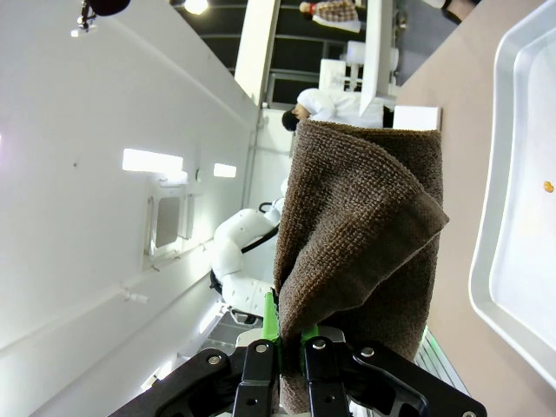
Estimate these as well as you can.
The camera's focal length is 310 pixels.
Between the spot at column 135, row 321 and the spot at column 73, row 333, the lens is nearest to the spot at column 73, row 333.
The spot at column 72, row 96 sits 1.7 m from the camera.
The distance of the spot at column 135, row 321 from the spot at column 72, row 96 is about 2.0 m.
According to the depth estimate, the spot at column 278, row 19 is 5.3 m from the camera.
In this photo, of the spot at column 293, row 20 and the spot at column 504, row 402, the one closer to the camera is the spot at column 504, row 402.
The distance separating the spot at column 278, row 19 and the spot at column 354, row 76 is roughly 1.9 m.
